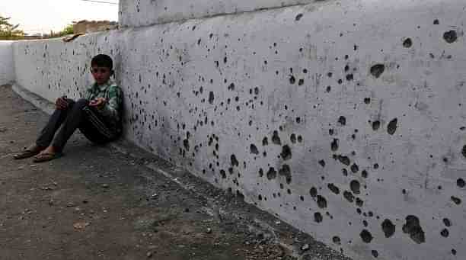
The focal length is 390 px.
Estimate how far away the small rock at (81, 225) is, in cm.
226.4
